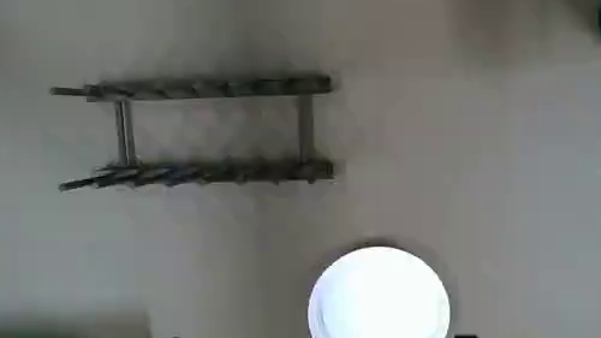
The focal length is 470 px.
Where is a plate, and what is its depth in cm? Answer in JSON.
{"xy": [379, 312], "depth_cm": 62.3}
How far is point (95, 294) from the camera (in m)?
0.63
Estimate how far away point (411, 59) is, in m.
0.58
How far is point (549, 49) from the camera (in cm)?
57.3
